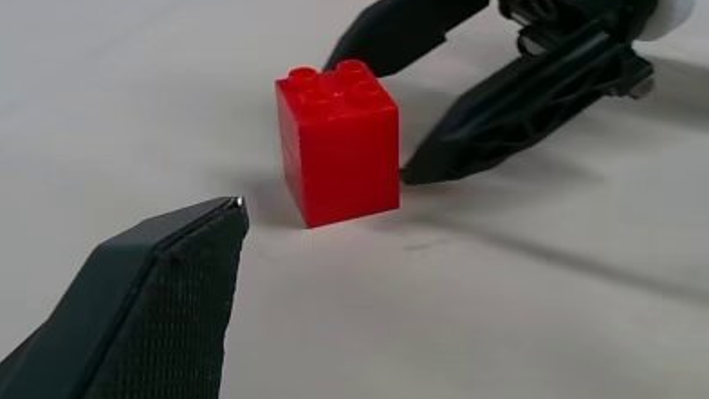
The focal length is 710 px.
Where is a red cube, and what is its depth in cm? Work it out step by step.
Pixel: (336, 114)
Edge pixels: (333, 70), (349, 219)
Size in pixels = sqrt((349 - 333)^2 + (219 - 70)^2) = 150 px
Physical size ≈ 4.7 cm
Depth = focal length * physical size / size in pixels = 710 * 4.7 / 150 = 22.2 cm
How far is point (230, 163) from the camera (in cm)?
25.1
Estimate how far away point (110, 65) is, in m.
0.32
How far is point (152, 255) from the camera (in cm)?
7.5
